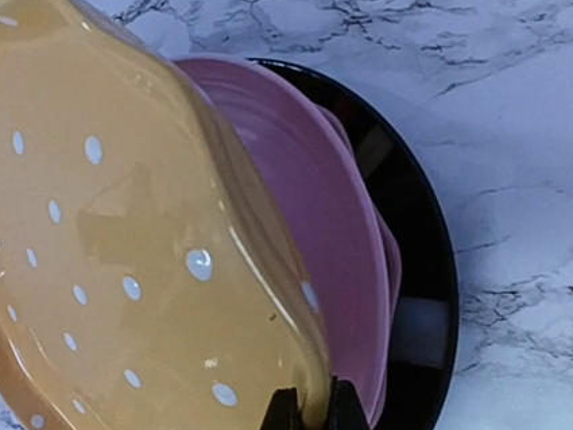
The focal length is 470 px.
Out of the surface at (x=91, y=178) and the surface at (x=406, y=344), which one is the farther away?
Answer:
I'd go with the surface at (x=406, y=344).
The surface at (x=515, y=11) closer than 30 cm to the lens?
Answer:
yep
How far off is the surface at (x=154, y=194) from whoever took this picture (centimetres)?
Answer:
Maybe 10.1 cm.
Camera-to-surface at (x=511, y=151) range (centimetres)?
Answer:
About 16.3 cm.
